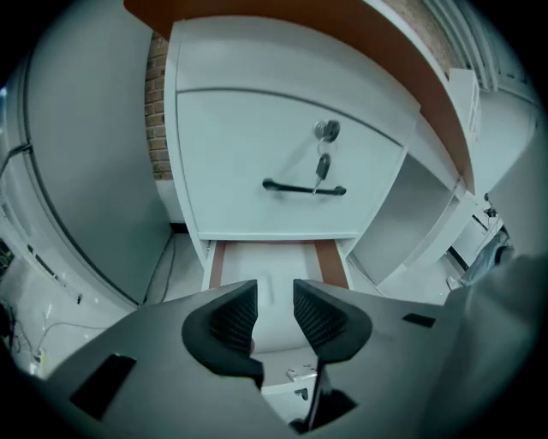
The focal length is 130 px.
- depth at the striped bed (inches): No striped bed in this image.
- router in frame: No.
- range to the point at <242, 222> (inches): 8.1
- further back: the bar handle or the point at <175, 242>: point at <175, 242>
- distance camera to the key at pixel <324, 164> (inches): 5.1
